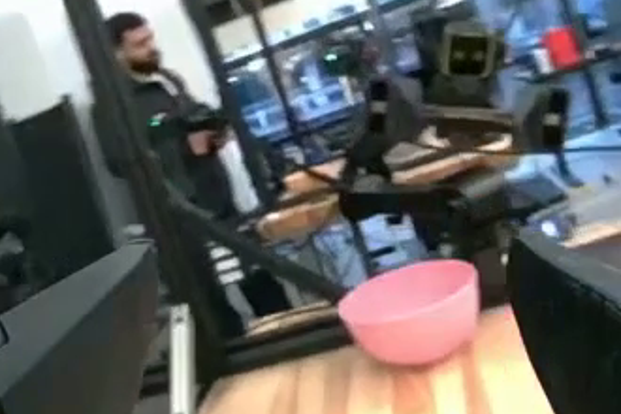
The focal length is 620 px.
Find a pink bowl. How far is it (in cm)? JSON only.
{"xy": [420, 328], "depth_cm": 58.9}
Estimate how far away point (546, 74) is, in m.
4.273
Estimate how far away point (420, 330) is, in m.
0.590
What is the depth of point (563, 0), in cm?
427.5
